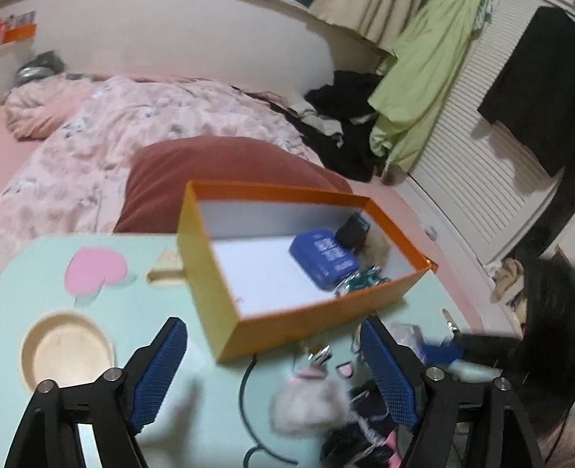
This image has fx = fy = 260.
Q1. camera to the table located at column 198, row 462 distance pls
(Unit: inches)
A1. 4.1

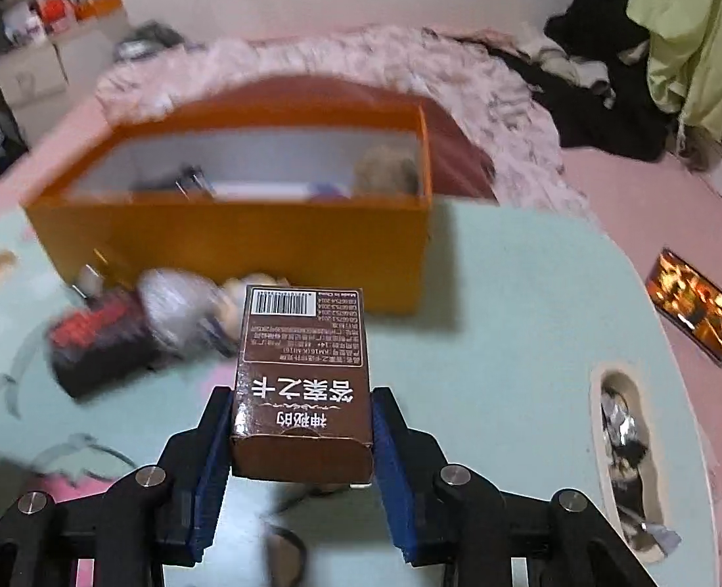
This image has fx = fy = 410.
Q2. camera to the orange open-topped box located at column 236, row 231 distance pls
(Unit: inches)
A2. 7.2

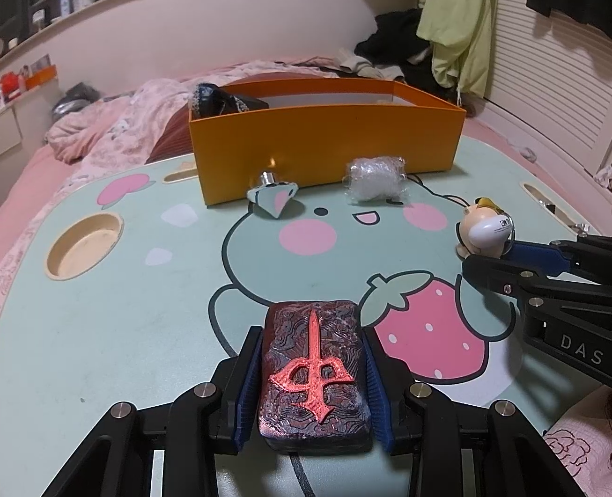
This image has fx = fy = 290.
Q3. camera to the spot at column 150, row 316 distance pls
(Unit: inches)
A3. 5.3

